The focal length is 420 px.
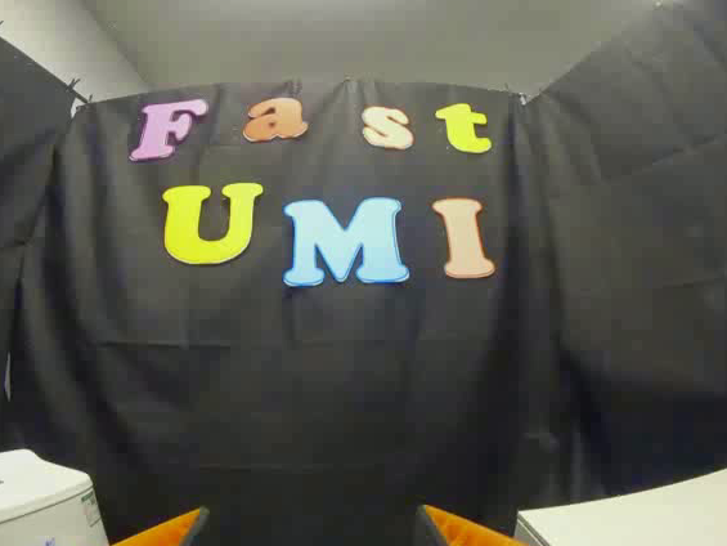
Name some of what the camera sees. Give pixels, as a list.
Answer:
- white counter (701, 532)

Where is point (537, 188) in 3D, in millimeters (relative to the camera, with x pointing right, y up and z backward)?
(602, 351, -1361)

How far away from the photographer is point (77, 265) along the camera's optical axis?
1.069 metres

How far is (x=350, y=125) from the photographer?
1.370 m

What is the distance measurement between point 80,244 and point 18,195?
0.341 metres

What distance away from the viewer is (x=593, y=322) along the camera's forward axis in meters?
1.077

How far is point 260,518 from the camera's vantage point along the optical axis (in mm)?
975

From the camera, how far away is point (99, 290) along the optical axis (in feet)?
3.557

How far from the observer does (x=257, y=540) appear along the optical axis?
953mm

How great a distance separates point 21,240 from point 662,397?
1917 mm

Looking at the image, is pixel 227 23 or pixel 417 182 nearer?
pixel 417 182

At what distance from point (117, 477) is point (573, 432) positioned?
4.458 feet

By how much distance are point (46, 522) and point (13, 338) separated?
905 mm

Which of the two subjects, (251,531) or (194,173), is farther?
(194,173)

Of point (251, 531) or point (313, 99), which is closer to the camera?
point (251, 531)

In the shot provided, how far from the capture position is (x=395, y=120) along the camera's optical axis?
140.1 centimetres

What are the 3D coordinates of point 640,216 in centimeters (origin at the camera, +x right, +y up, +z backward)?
(79.4, 21.8, -102.0)

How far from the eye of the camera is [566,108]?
53.92 inches
